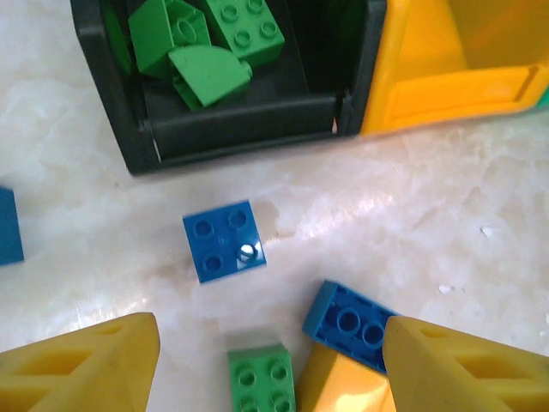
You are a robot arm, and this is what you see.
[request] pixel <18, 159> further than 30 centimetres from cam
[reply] Nope.
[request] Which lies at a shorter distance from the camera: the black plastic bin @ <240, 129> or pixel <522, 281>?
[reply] The black plastic bin @ <240, 129>.
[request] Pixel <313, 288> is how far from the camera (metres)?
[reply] 0.198 metres.
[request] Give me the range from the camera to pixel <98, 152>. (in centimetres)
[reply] 18.5 centimetres.
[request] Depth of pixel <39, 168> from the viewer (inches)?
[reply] 7.0 inches.
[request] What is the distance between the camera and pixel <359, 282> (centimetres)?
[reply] 20.4 centimetres.
